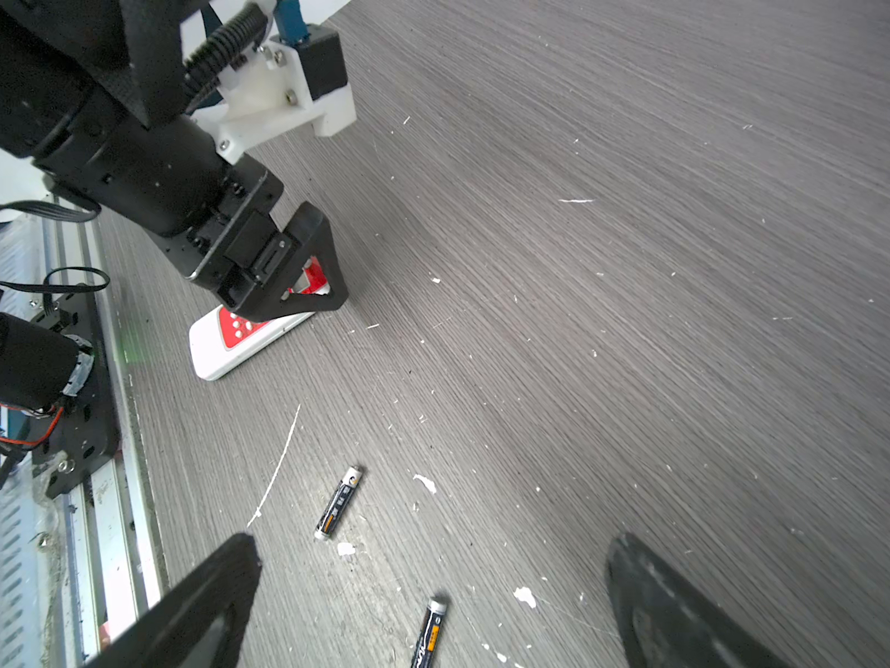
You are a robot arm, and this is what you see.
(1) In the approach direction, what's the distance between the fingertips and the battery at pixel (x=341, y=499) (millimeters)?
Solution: 104
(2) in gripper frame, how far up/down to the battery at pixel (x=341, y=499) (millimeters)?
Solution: 99 down
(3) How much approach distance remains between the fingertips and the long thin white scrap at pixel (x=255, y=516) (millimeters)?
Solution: 113
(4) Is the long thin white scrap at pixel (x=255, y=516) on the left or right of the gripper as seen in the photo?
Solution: left
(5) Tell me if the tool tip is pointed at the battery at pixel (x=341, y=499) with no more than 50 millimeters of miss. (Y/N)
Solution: N
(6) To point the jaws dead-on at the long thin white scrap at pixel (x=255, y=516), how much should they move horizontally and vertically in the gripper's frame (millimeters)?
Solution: 117 left, 124 down
